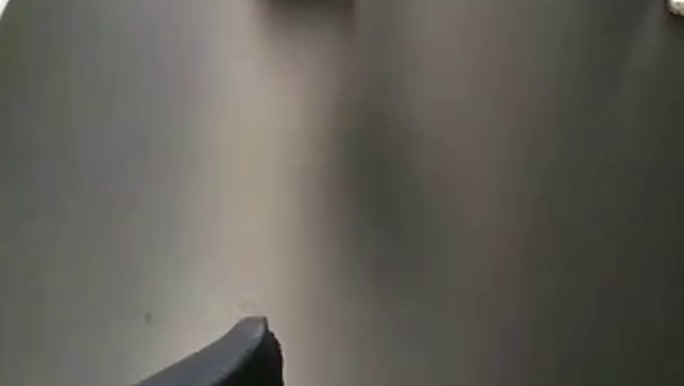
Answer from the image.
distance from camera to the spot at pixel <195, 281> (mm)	295
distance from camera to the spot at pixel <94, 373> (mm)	274
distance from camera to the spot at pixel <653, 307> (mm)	282
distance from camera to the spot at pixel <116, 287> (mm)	294
